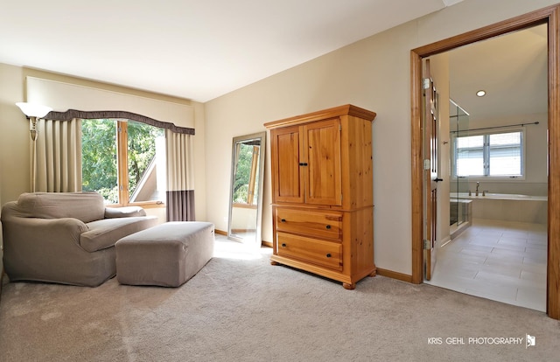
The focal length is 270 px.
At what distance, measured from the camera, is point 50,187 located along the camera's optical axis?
3.36 metres

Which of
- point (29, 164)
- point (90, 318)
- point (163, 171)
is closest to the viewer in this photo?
point (90, 318)

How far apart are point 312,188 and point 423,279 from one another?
128 centimetres

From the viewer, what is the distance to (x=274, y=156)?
3006 mm

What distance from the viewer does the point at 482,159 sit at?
6195mm

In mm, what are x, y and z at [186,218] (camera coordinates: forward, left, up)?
(4660, 1621, -647)

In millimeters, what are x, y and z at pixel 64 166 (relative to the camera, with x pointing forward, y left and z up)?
(3475, 2798, 187)

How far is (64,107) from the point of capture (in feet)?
11.5

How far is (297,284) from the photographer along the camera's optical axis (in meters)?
2.46

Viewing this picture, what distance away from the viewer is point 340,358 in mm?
1456

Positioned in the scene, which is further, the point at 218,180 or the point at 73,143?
the point at 218,180

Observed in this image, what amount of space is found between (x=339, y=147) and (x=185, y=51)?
2008 mm

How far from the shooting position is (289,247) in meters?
2.87

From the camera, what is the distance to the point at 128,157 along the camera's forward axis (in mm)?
4258

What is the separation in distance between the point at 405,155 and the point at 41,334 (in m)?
3.06

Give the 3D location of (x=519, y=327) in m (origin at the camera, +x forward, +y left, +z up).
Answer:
(1.70, -1.52, -0.93)

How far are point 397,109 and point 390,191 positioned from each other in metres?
0.78

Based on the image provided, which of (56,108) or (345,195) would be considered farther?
(56,108)

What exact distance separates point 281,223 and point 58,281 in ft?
7.24

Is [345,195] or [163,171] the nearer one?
[345,195]

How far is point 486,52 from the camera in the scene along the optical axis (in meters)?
3.90

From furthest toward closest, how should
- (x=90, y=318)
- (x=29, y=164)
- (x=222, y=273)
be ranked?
(x=29, y=164) > (x=222, y=273) > (x=90, y=318)

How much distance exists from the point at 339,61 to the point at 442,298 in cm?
247
